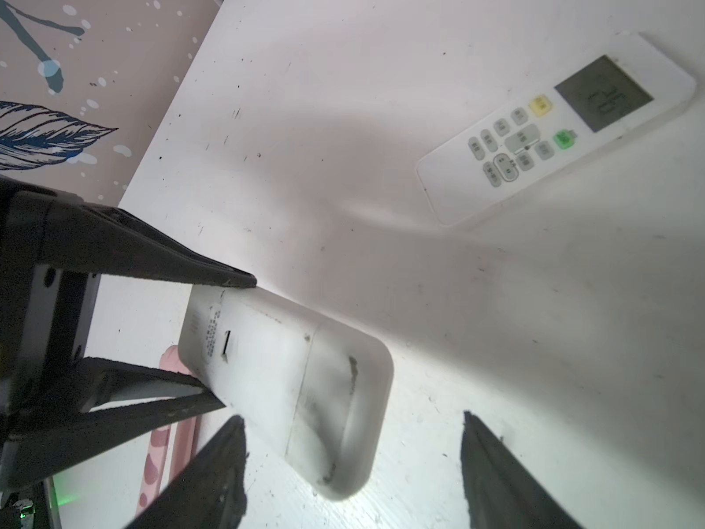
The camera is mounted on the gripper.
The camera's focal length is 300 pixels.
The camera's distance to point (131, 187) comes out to 50.8 centimeters.
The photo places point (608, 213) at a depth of 15.3 centimeters.
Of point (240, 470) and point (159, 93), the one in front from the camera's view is point (240, 470).
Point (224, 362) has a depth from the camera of 14.6 centimeters.
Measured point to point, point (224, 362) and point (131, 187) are 50.9 centimeters apart.
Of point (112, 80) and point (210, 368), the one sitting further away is point (112, 80).
